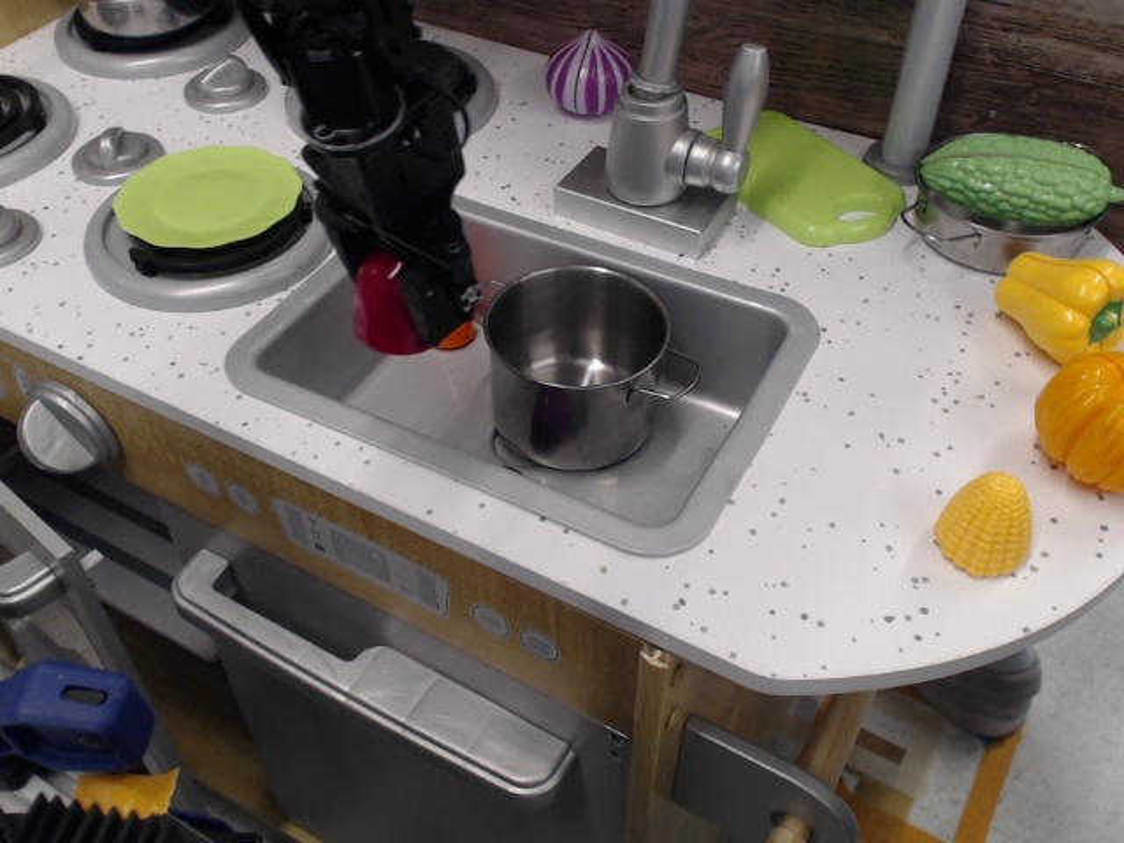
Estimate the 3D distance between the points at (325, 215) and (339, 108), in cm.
8.2
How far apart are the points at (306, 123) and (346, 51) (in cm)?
4.2
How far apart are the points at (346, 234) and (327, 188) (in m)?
0.021
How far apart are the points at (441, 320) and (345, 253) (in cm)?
5.4
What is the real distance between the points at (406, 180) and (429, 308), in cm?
5.4
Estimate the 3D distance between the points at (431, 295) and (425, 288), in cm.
0.6
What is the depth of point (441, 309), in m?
0.468
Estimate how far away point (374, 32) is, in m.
0.357
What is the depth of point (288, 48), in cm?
37.2
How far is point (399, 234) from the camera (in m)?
0.428
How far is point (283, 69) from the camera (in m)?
0.383
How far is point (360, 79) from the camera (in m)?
0.373
